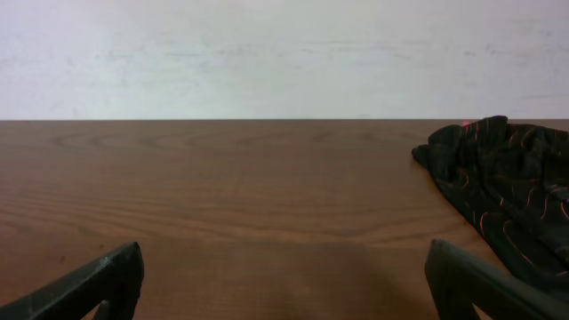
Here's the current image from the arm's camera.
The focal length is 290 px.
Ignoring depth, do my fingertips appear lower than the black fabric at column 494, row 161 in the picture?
yes
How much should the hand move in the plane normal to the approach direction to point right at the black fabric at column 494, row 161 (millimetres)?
305 millimetres right, then 103 millimetres down
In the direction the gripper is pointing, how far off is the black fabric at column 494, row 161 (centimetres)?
30 centimetres
